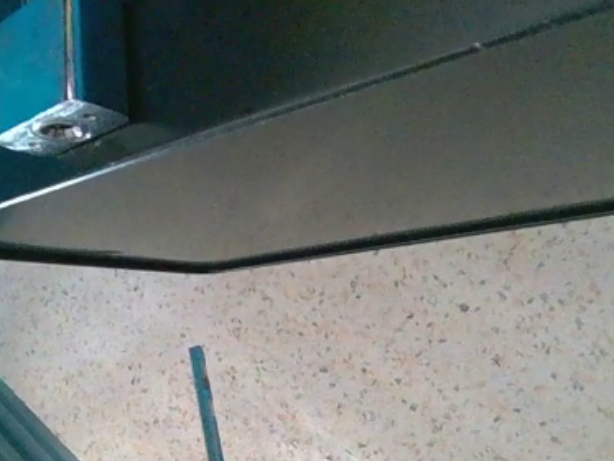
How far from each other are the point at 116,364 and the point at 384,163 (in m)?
0.278

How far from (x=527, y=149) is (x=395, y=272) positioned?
144 mm

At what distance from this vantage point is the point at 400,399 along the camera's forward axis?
275 mm

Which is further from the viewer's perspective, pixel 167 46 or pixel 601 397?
pixel 601 397

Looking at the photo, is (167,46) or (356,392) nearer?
(167,46)

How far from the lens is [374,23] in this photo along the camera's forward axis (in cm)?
10.1

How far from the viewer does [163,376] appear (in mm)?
351

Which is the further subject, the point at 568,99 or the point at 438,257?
the point at 438,257

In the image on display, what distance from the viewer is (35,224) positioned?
0.175 metres

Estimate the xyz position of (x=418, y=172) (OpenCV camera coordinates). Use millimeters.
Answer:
(26, -13, 158)

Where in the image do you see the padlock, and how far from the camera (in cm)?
(65, 50), 11.9 cm

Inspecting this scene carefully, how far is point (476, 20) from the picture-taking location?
9.3cm

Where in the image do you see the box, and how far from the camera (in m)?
(440, 66), 0.097 m

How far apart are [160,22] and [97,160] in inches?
1.21

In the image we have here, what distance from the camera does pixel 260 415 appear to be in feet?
1.022

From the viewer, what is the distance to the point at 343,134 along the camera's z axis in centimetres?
12.4

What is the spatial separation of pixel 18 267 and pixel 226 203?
0.330m

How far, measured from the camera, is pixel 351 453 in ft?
0.929

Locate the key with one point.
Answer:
(211,420)

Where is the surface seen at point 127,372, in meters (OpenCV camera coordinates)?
(-0.106, 0.084, 0.367)

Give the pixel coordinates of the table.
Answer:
(489, 363)
